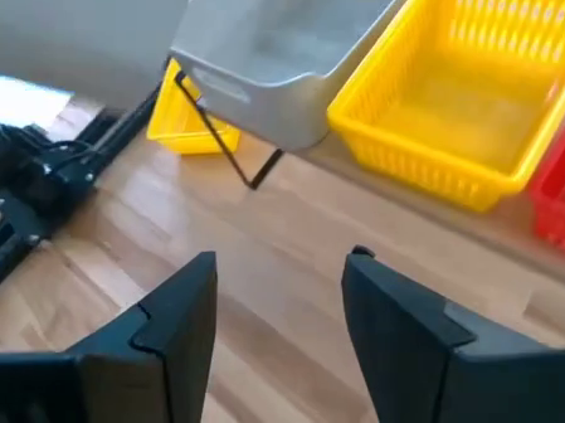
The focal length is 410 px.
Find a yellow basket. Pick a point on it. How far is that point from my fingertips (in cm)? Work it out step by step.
Where the fingertips would meet: at (283, 267), depth ≈ 10.9 cm
Yellow basket: at (451, 106), depth ≈ 30.3 cm
Forward = object depth - fingertip depth = 30.3 - 10.9 = 19.4 cm
Right of the fingertips ≈ 14.4 cm
Down from the fingertips ≈ -8.7 cm
Straight-line distance = sqrt(forward^2 + right^2 + down^2) = sqrt(19.4^2 + 14.4^2 + (-8.7)^2) = 25.7 cm
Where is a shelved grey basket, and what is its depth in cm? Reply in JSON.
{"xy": [282, 27], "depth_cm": 42.0}
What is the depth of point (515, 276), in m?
0.372
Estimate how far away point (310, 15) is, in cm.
41.5
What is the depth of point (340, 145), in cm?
31.7
